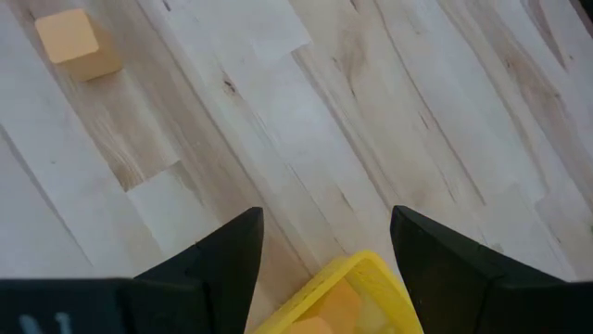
Taking max over x of the image's centre point and the yellow bin at (387,297), which would be picked, the object or the centre?
Answer: the object
Someone sees this photo directly on a screen. Which half, left or right, should they look at to find the part of the yellow bin at (387,297)?
Answer: right
